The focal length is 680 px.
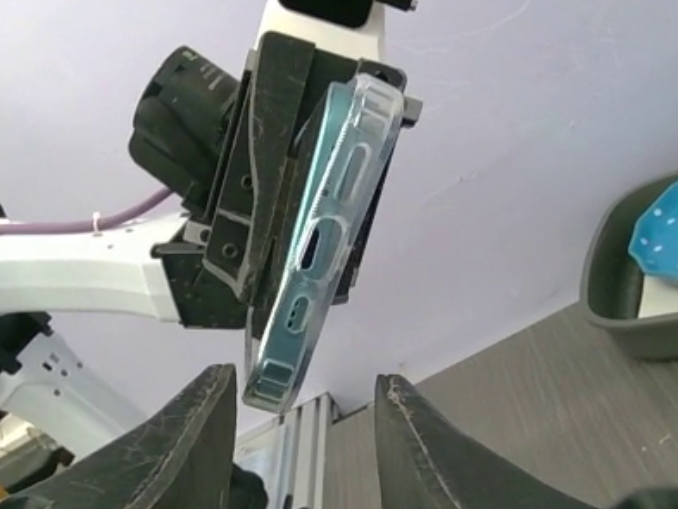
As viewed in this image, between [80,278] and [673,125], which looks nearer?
[80,278]

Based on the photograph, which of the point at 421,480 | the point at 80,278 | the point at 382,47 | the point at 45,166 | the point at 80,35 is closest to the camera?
the point at 421,480

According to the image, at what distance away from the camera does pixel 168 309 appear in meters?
0.422

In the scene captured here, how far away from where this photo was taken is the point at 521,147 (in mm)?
765

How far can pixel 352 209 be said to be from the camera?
133 millimetres

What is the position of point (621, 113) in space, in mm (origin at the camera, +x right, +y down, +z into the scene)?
(304, -151, 748)

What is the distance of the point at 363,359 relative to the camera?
34.67 inches

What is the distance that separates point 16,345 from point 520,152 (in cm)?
55.0

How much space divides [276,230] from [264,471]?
0.656 meters

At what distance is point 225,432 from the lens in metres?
0.125

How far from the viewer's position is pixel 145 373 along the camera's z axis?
2.949ft

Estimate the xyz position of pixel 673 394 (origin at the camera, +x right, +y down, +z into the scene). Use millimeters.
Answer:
(282, 118, 569)

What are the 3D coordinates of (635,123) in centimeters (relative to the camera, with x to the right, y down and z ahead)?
(32.1, -14.1, 75.2)

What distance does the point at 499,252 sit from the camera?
816 millimetres

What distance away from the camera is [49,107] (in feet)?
2.471

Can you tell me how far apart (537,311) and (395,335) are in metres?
0.176

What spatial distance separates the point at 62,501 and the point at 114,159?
0.749 m

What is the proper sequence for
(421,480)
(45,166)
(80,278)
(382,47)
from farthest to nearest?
(45,166) → (80,278) → (382,47) → (421,480)

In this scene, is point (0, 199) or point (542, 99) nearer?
point (542, 99)

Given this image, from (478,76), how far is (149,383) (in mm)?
572

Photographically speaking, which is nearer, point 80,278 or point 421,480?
point 421,480

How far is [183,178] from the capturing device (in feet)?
1.224

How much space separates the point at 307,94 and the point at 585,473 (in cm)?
42.4
